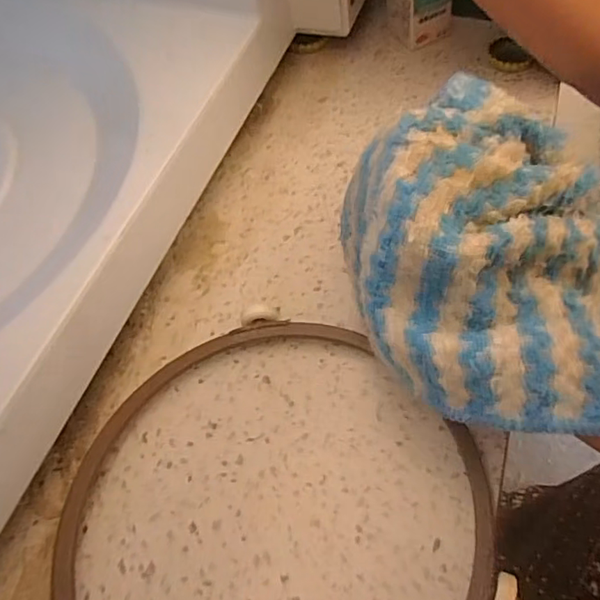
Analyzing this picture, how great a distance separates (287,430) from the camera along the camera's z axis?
0.22 m

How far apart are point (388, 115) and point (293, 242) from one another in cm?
10.5

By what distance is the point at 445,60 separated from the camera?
1.093 ft

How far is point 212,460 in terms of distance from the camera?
0.22m

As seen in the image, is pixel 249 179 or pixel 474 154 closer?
pixel 474 154

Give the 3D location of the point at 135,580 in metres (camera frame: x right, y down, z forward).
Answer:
(-0.057, 0.101, 0.204)

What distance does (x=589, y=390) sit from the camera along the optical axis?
147 mm

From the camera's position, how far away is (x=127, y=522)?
0.21 meters

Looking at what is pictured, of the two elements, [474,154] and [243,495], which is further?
[243,495]

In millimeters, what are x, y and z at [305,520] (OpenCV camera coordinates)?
(4, 83, 204)

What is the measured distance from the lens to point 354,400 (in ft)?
0.74

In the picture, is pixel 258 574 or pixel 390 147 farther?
pixel 258 574

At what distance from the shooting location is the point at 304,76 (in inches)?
13.47

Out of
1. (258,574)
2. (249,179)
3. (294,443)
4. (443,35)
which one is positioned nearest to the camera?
(258,574)

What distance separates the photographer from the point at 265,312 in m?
0.24

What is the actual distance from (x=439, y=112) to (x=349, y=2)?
0.19m

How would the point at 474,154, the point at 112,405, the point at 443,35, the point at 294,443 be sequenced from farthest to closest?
the point at 443,35 → the point at 112,405 → the point at 294,443 → the point at 474,154

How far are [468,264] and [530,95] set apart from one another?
0.679 feet

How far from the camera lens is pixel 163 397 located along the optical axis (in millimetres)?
241

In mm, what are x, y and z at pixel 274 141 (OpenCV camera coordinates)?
(-12, -92, 315)

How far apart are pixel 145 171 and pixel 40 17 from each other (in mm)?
148

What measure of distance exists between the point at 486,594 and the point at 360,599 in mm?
44

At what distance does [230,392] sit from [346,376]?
5.1cm
